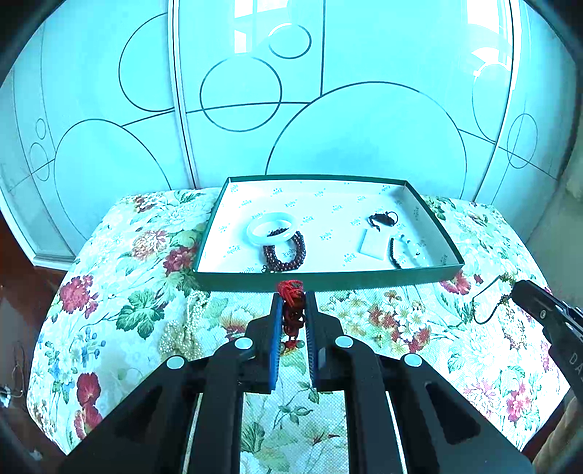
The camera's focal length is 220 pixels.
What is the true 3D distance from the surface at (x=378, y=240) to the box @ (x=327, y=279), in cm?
Roughly 11.8 cm.
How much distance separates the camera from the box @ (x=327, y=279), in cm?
Roughly 22.5 cm.
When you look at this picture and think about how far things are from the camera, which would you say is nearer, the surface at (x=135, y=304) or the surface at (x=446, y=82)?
The surface at (x=135, y=304).
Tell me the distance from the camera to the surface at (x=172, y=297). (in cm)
Roughly 22.9 cm.
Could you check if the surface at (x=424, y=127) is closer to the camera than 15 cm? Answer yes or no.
No.
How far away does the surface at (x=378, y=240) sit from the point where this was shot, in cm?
Roughly 29.8 cm.
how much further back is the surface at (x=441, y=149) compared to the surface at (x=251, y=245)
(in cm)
Roughly 8.9 cm.
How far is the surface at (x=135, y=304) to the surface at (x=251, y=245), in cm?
Roughly 17.3 cm.
